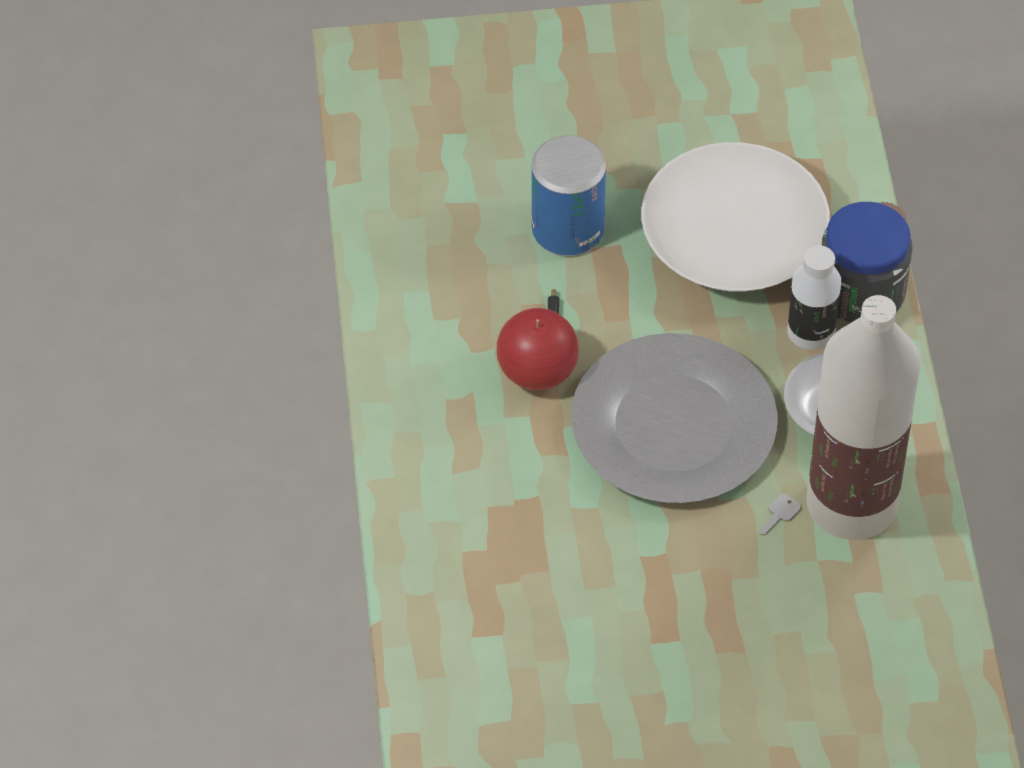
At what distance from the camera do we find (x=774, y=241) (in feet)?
11.179

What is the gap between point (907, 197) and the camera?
14.731ft

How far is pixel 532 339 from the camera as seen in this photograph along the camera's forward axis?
3253mm

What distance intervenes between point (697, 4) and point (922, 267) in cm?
92.8

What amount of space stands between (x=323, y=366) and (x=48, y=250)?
0.417 m

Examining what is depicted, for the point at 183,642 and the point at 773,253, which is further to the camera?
the point at 183,642

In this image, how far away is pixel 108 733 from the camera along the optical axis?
13.208 ft

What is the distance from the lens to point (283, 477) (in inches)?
166.81

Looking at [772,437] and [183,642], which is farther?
[183,642]

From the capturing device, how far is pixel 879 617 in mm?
3155

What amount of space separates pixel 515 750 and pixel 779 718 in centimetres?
24.5

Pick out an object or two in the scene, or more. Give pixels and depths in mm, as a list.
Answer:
- bowl [734, 216]: 3426 mm
- bottle [814, 299]: 3266 mm

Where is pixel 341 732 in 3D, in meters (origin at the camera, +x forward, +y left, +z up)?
(4.025, 0.204, -0.418)

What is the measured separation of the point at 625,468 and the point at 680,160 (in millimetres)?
368

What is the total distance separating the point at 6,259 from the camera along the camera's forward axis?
14.565 ft

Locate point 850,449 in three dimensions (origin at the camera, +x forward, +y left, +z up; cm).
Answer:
(308.4, -31.1, -6.0)

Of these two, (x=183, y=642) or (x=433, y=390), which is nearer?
(x=433, y=390)

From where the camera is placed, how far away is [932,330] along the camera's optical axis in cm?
436.3
